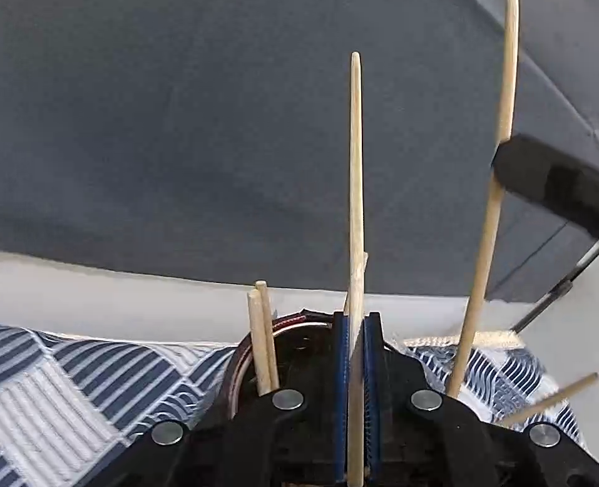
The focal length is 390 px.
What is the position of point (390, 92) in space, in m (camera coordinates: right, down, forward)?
(0.060, -0.102, 0.243)

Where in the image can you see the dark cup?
(254, 373)

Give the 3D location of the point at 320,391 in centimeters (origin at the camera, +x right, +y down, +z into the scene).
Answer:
(0.4, 3.5, 8.6)

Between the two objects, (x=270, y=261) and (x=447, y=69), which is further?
(x=270, y=261)

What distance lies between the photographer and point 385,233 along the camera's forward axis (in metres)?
0.363

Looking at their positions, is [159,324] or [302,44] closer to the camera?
[302,44]

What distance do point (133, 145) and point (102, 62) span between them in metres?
0.059

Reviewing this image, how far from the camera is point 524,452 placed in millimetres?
59

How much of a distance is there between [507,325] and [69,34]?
893 millimetres

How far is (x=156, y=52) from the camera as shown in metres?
0.182

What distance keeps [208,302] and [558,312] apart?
0.769 meters

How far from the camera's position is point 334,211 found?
0.320 meters

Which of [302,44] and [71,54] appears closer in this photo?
[71,54]

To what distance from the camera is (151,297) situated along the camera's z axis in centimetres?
32.8

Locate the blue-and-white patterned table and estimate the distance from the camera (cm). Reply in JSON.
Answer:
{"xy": [41, 385], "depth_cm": 20.6}

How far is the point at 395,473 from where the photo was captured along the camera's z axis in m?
0.068

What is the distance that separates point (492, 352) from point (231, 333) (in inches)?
14.03

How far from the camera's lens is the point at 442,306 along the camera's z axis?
0.538 metres

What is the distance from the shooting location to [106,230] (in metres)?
0.264
